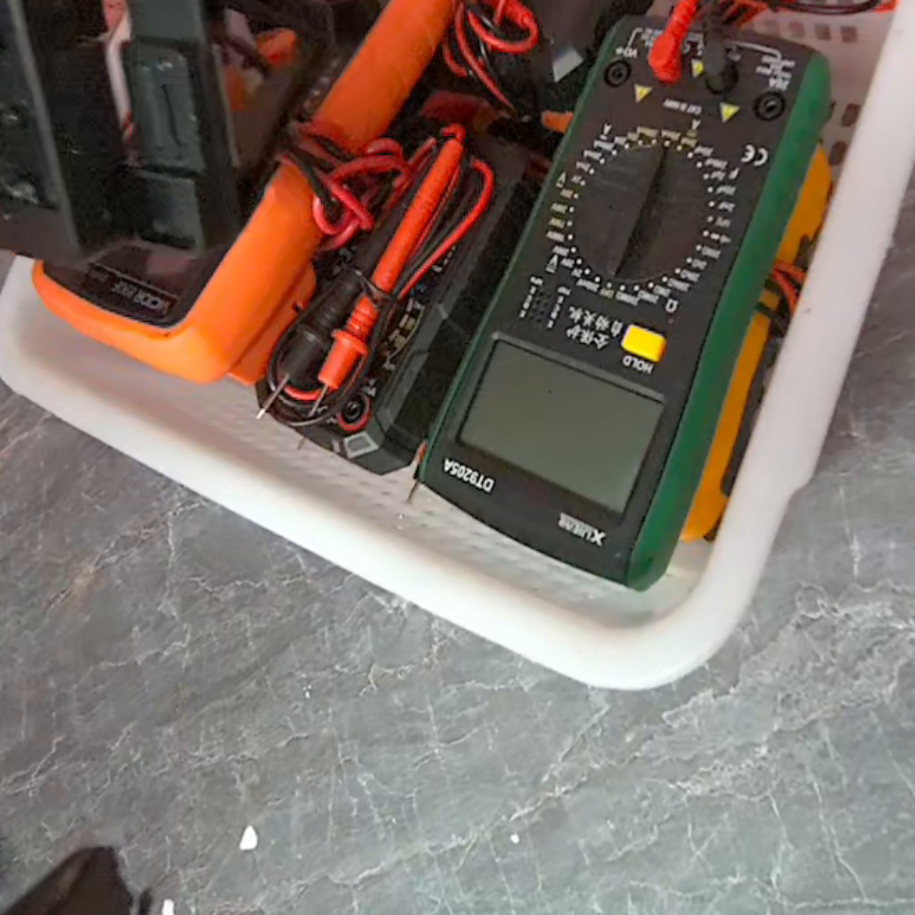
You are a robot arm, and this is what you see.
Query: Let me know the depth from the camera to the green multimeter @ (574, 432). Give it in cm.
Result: 29.2cm.
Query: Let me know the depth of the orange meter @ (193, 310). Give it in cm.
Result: 27.7cm.
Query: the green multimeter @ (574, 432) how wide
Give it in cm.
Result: 8.0cm.
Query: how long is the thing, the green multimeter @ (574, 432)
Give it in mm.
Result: 160mm.
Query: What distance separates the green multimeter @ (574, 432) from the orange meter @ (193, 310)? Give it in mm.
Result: 119mm.
